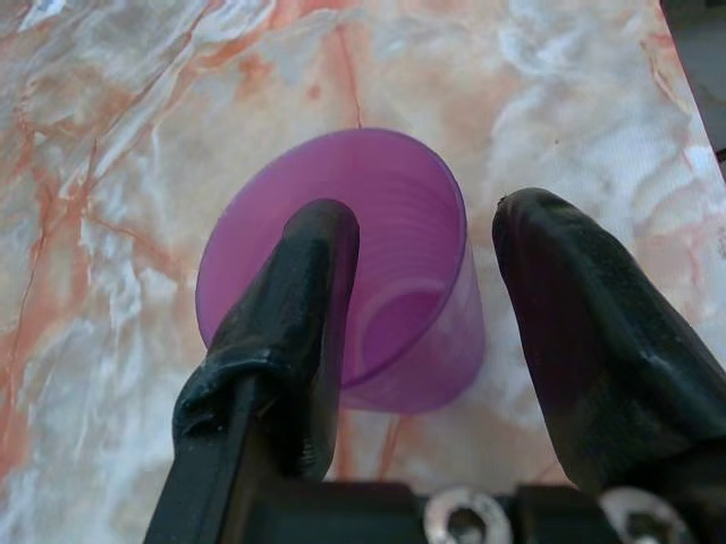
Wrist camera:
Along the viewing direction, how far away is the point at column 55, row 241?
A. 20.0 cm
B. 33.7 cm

B

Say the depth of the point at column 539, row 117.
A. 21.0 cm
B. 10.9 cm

A

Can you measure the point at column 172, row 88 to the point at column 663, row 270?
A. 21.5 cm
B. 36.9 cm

B

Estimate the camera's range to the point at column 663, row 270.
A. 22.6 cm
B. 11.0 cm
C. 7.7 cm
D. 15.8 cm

D

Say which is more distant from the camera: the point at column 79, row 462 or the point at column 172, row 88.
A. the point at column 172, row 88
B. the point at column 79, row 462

A

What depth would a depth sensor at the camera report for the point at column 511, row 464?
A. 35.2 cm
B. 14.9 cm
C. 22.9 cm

B

